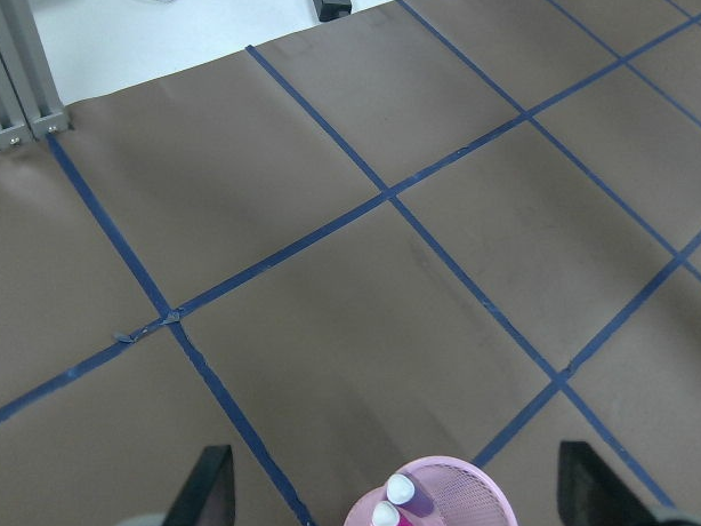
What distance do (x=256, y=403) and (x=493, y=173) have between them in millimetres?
354

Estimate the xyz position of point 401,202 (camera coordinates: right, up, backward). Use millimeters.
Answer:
(51, 60, -529)

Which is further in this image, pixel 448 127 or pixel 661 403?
pixel 448 127

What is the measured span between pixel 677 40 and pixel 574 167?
39.2 cm

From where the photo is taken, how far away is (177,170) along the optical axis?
0.487 metres

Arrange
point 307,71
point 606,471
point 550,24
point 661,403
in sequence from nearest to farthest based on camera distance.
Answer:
1. point 606,471
2. point 661,403
3. point 307,71
4. point 550,24

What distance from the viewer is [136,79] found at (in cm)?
62.5

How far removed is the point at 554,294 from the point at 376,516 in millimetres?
314

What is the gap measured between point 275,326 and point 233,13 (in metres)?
0.494

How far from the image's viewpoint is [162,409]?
384mm

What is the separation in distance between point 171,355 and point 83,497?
10.9cm

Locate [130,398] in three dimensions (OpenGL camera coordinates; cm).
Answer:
(-15.9, -9.8, -38.3)

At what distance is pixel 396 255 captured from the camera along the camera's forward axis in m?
0.497

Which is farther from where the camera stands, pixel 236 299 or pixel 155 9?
pixel 155 9

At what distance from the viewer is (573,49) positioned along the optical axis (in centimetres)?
73.4

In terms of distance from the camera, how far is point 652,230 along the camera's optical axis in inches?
23.37

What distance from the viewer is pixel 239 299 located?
17.30 inches

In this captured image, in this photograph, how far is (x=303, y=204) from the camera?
0.502m

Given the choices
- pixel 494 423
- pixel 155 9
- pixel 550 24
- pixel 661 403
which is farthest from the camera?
pixel 550 24

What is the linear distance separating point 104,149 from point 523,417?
438 millimetres

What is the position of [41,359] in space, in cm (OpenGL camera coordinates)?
(-22.3, -7.0, -38.2)

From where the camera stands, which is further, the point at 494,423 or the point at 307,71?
the point at 307,71

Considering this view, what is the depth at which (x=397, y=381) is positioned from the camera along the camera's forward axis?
43.6 centimetres
